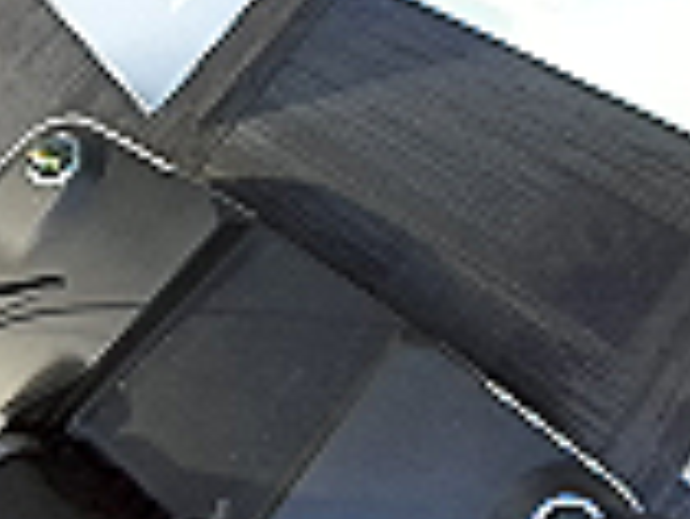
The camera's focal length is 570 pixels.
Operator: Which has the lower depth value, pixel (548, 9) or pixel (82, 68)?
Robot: pixel (548, 9)
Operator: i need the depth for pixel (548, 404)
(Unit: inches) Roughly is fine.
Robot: 27
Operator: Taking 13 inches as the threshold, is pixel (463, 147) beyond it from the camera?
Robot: Yes
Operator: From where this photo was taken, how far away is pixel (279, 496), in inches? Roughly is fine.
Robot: 18
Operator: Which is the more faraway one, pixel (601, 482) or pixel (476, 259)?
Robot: pixel (476, 259)
